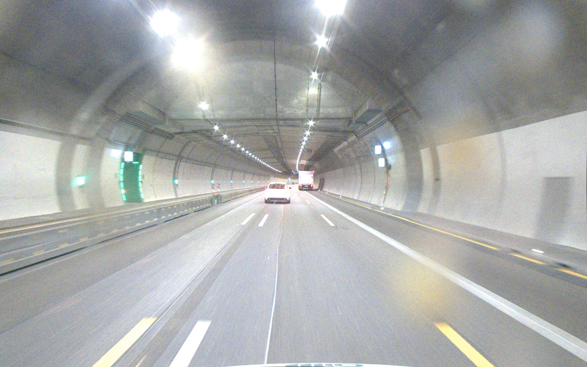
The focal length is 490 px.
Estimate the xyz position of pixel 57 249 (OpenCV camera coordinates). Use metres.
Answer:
(-4.67, 1.27, 9.58)

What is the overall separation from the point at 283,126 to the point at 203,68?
10044 mm

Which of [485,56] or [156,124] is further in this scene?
[156,124]

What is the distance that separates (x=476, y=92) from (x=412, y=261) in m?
8.16

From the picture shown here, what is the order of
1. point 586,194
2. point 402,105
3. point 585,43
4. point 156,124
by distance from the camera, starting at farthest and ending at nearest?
point 156,124
point 402,105
point 586,194
point 585,43

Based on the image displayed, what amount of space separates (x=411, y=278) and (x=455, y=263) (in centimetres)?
182

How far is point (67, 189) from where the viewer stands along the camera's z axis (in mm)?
22401

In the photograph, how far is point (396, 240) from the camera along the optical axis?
13.2 meters

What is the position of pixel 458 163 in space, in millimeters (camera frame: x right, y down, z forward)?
(6423, -652, 19836)

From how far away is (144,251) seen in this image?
1081 cm

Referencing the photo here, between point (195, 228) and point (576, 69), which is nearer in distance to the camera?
point (576, 69)

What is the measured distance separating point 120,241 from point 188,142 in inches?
1180

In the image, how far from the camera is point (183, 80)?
88.0 feet

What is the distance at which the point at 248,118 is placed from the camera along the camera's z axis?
31085mm

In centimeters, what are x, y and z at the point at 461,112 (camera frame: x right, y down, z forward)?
(591, -237, 1794)

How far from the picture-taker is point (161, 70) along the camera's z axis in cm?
2475

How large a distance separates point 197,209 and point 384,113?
10.6m

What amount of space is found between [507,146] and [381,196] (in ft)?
55.7

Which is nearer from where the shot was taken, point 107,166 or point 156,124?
point 107,166

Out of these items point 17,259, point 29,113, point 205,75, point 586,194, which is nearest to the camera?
point 17,259

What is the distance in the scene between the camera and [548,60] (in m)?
11.6

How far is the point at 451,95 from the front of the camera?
1785 cm

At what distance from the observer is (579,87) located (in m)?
11.0
